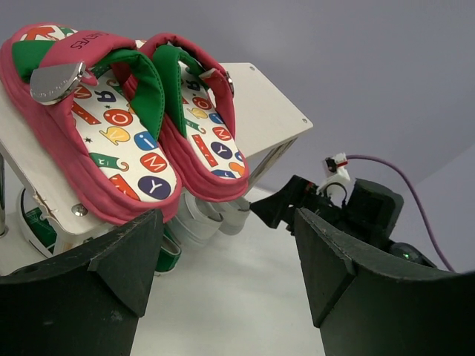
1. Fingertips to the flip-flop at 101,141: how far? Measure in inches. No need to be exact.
6 inches
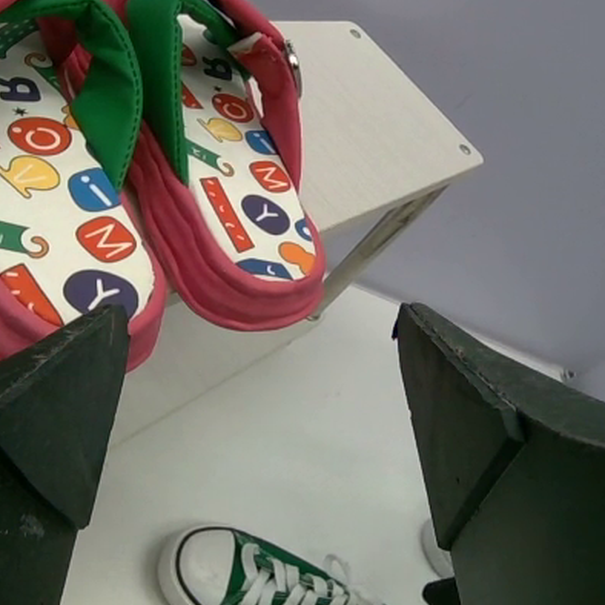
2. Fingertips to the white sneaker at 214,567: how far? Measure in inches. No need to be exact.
17 inches
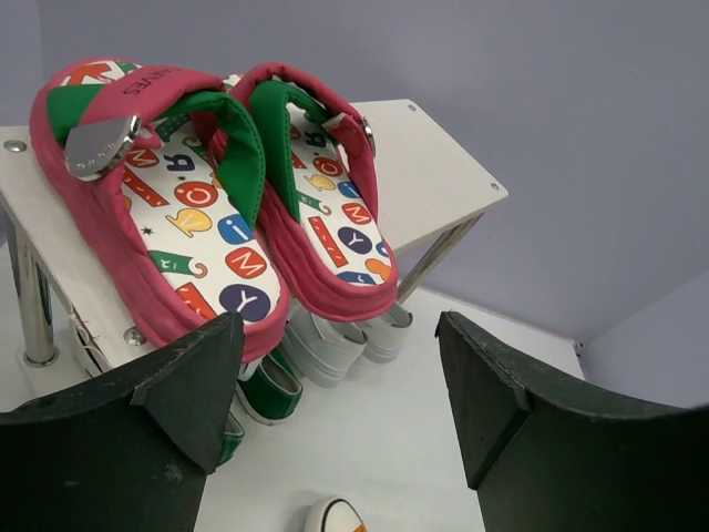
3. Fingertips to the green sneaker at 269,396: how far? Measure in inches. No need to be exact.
15 inches
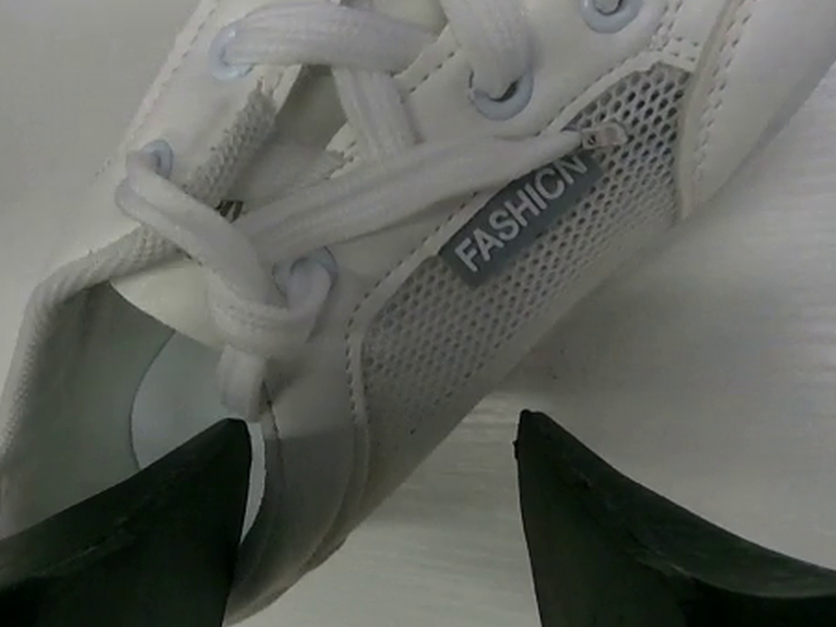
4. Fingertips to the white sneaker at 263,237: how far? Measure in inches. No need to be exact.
2 inches
